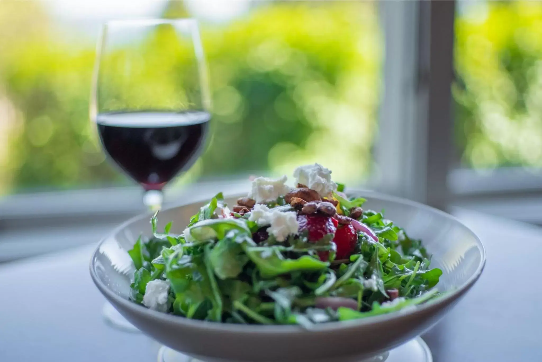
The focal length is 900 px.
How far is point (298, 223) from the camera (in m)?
0.518
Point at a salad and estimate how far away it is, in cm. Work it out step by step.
Position in the image: (284, 259)
Edge pixels: (135, 264), (430, 255)
Apparent size = sqrt((430 - 135)^2 + (264 - 255)^2) = 295 px
Real size: about 16.7 cm
Distance = focal length * real size / apparent size = 900 * 16.7 / 295 = 50.9 cm
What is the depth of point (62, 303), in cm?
66.4
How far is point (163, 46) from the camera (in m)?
0.673
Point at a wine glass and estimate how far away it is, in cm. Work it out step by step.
Position in the image: (150, 103)
Edge pixels: (131, 329), (155, 19)
Apparent size = sqrt((155 - 131)^2 + (329 - 19)^2) = 311 px
Real size: about 23.1 cm
Distance = focal length * real size / apparent size = 900 * 23.1 / 311 = 66.8 cm
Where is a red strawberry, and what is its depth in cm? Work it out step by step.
Position in the image: (317, 229)
Edge pixels: (308, 215), (328, 255)
Apparent size = sqrt((328 - 308)^2 + (255 - 215)^2) = 45 px
Real size: about 2.6 cm
Distance = focal length * real size / apparent size = 900 * 2.6 / 45 = 52.0 cm
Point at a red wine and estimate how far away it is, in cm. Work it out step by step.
Position in the image: (153, 143)
Edge pixels: (102, 143), (204, 141)
Apparent size = sqrt((204 - 102)^2 + (143 - 141)^2) = 102 px
Real size: about 7.6 cm
Distance = focal length * real size / apparent size = 900 * 7.6 / 102 = 67.1 cm
